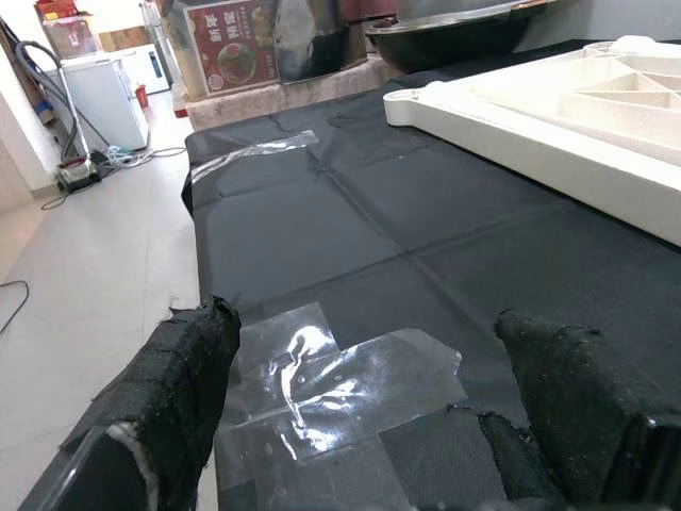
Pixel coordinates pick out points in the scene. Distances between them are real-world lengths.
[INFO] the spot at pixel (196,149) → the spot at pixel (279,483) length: 581 mm
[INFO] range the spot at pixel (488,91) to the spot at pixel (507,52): 392 mm
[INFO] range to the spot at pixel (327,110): 737 mm
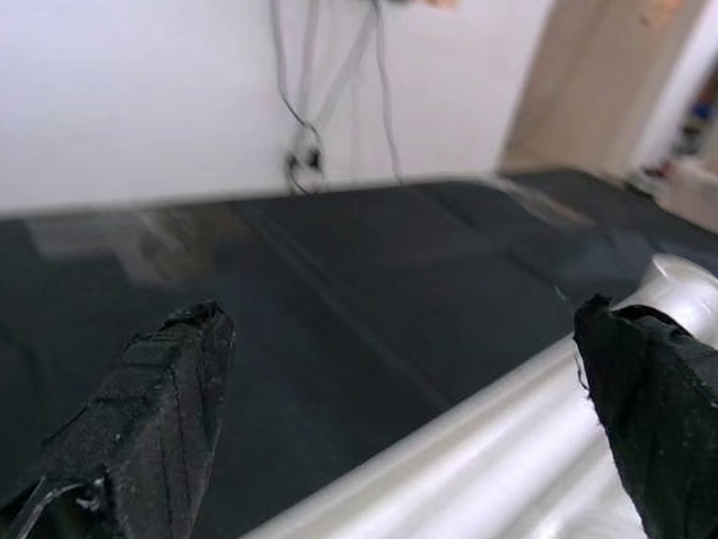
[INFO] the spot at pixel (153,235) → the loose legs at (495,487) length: 305 mm
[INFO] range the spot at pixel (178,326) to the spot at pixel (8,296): 288 mm
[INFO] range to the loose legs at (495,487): 222 mm
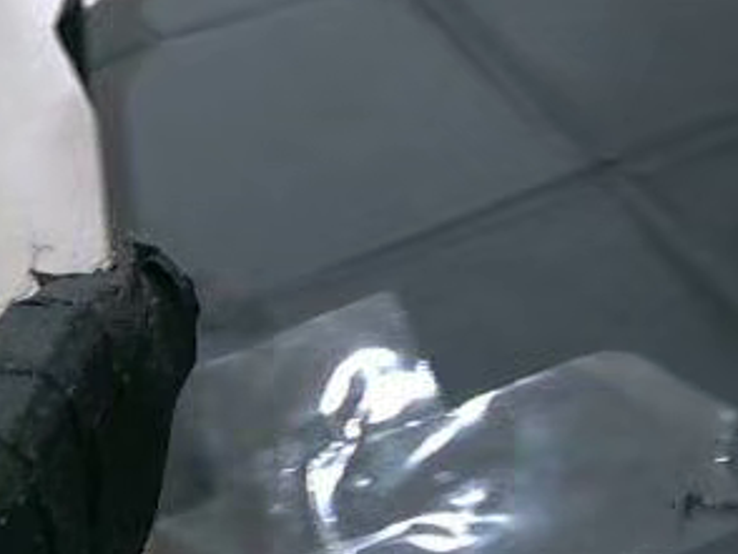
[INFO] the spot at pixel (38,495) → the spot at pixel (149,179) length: 307 mm
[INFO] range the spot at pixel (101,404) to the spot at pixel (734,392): 179 mm
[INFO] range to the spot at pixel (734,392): 229 mm
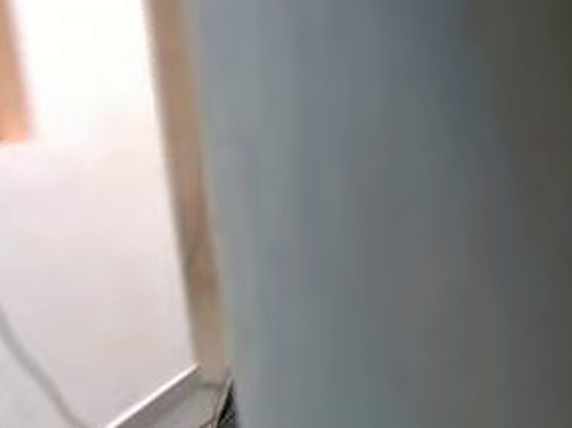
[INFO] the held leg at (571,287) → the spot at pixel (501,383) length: 8 mm
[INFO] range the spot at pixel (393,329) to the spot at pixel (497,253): 8 mm
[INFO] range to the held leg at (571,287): 45 mm
